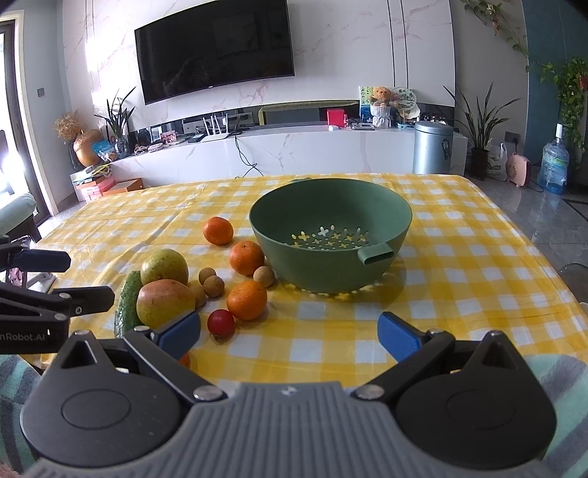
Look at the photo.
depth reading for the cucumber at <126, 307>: 27 centimetres.
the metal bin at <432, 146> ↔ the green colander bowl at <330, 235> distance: 135 centimetres.
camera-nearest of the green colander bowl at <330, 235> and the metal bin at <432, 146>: The green colander bowl.
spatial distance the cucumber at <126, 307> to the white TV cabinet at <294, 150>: 166 centimetres.
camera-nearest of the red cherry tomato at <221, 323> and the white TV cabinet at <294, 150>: The red cherry tomato.
